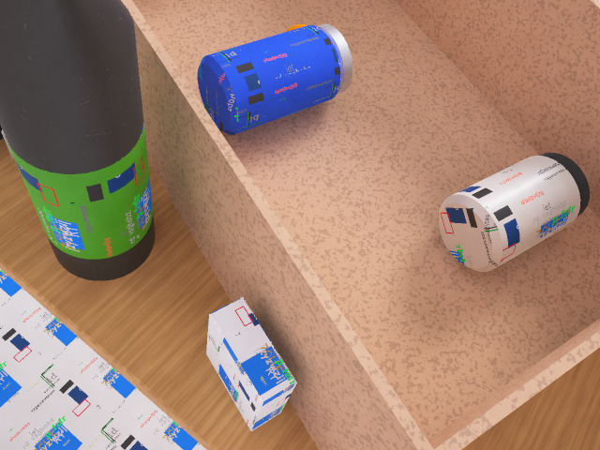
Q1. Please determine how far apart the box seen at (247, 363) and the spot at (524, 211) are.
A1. Approx. 28.3 cm

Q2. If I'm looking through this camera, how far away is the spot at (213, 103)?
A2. Approx. 56.5 cm

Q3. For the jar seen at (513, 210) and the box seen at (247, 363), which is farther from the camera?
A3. The jar

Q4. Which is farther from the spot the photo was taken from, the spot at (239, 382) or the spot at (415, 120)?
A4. The spot at (415, 120)

